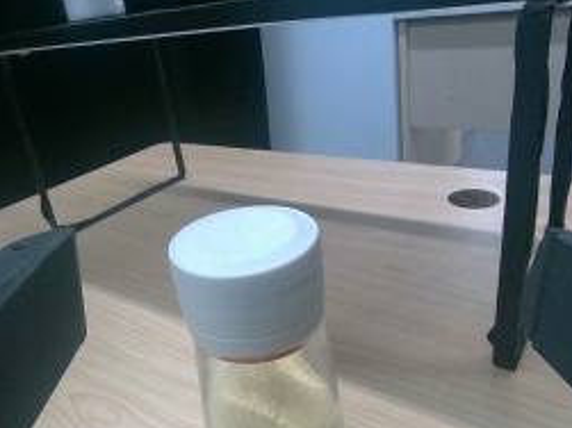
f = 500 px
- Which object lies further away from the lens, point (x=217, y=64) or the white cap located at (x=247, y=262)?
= point (x=217, y=64)
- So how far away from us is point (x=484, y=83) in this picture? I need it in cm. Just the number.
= 160.6
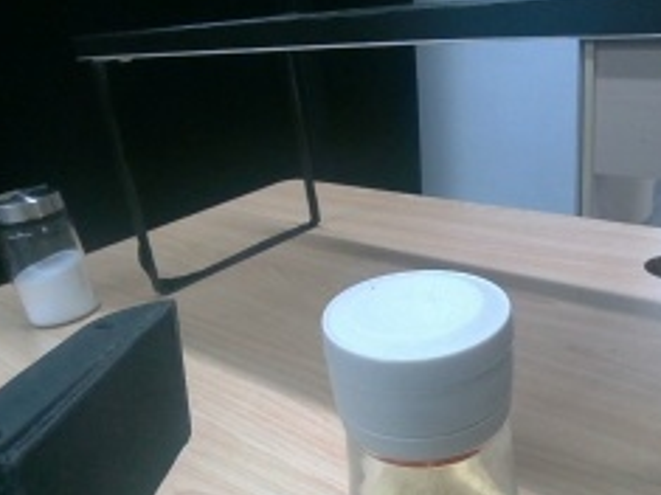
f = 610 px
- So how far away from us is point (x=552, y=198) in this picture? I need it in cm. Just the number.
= 188.4
